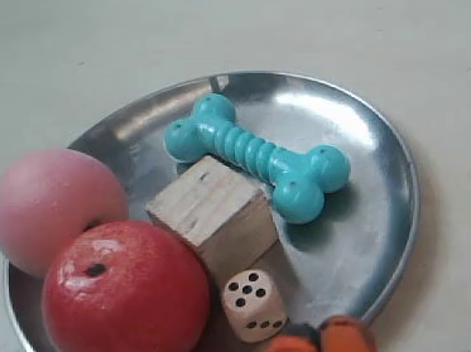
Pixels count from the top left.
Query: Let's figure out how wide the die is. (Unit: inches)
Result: 1.2
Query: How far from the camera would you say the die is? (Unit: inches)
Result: 12.8
